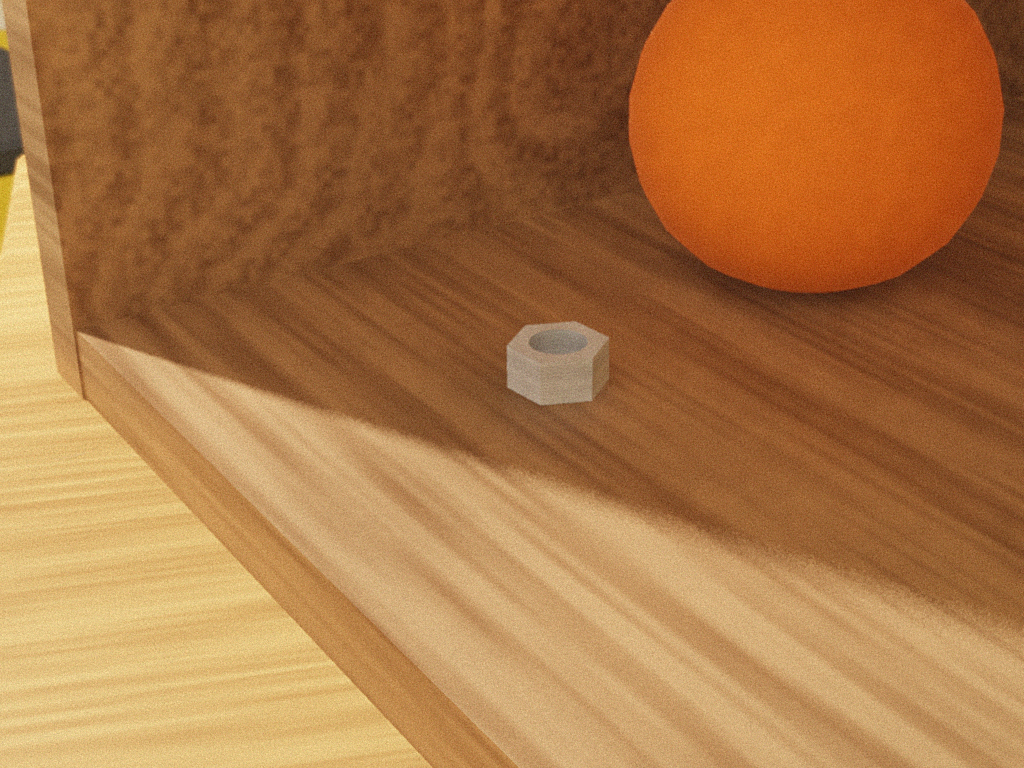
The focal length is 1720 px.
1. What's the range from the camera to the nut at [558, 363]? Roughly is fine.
30 cm
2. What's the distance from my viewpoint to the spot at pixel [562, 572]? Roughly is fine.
25 cm
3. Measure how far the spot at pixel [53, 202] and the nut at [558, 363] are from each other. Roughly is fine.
10 cm
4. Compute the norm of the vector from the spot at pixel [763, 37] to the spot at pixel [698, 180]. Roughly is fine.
3 cm
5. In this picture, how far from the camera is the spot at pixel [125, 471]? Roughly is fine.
32 cm
